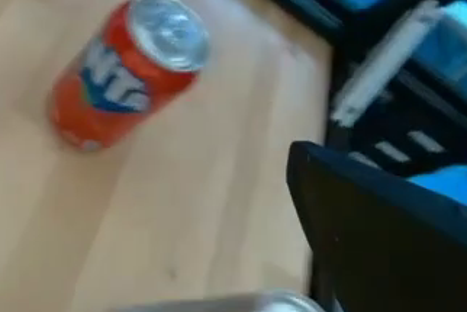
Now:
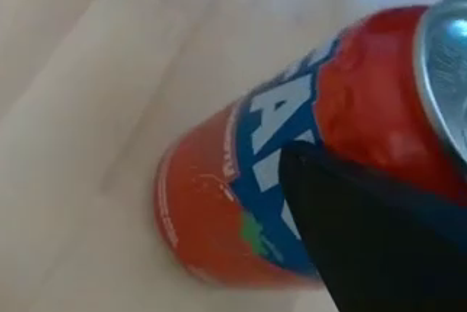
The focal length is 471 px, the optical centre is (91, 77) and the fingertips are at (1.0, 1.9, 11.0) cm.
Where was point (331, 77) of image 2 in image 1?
[110, 36]
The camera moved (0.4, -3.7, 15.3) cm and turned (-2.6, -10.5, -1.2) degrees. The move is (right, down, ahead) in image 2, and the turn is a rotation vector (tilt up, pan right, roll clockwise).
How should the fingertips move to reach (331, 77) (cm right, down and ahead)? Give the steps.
Same point in image 1: (110, 36)
Lens distortion: small
Corrected for the turn = (110, 36) rotated by (2.6, 10.5, 1.2) degrees = (200, 14)
Shift in x = 200 − 331 = -131 px
Pixels from centre = 200 − 91 = 109 px
Depth = (focal length × move right − pixels from centre × move ahead) / shift = (471 × 0.4 − 109 × 15.3) / (-131) = (188.4 − 1667.7) / (-131) = -1479.3 / (-131) = 11.3 cm
Right of the camera = (x − centre x) × depth / focal length = (331 − 91) × 11.3 / 471 = 5.8 cm
Down from the camera = (y − centre y) × depth / focal length = (77 − 77) × 11.3 / 471 = 0.0 cm
From the fingertips = (right, down, depth) − fingertips = (5.8, 0.0, 11.3) − (1.0, 1.9, 11.0) = (4.8, -1.9, 0.3) cm
If I closed now, would that point be between the fingertips? maybe
